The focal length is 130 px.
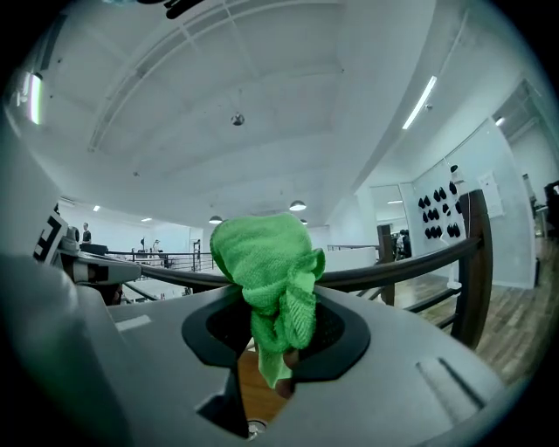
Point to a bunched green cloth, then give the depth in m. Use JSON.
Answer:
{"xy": [267, 271], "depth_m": 0.078}

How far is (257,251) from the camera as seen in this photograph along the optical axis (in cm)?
8.2

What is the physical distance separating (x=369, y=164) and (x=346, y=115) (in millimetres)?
921

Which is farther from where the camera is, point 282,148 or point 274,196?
point 274,196

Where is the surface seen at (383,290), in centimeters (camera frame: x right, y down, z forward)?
(142.0, 99.3, 141.6)

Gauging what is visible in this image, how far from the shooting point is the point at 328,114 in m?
2.143

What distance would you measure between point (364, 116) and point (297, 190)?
366.1 centimetres

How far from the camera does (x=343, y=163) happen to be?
2.418 m

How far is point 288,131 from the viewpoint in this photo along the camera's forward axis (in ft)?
8.325

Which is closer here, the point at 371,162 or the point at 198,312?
the point at 198,312

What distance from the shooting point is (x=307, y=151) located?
10.255 feet

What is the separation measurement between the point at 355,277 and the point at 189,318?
0.511m

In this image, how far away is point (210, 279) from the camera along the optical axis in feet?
1.709

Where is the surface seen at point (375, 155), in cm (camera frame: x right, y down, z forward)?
(122.0, -81.6, 140.3)

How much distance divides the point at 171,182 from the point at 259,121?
11.300 feet

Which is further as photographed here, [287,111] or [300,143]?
[300,143]

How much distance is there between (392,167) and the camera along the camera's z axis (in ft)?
8.133

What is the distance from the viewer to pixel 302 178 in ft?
14.013
